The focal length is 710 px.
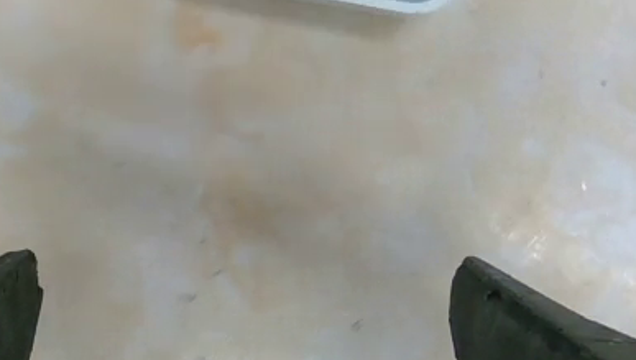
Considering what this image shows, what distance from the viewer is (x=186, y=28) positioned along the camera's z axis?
0.593 ft

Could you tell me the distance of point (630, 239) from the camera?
0.186 metres

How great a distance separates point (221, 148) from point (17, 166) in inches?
2.27

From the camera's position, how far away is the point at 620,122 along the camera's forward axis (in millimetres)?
181

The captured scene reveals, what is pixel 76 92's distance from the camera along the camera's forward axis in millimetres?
184

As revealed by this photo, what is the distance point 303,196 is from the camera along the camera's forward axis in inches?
7.36

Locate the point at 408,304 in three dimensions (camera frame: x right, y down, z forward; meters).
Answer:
(0.023, 0.033, 0.190)

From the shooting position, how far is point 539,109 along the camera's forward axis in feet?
0.595

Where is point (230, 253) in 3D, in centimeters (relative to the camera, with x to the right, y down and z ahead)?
(-2.4, 2.0, 19.0)

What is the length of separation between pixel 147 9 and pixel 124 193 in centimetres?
4.9

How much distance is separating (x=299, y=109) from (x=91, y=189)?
0.061 m

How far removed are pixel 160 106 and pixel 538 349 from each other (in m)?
0.115

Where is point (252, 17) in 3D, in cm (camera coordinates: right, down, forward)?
(-1.7, -4.1, 18.0)

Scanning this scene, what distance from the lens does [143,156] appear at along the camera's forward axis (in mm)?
187

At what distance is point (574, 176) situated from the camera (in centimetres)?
18.4

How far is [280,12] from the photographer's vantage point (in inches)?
7.07

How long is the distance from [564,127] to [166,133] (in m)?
0.100

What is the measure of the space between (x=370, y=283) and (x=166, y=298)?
5.6cm
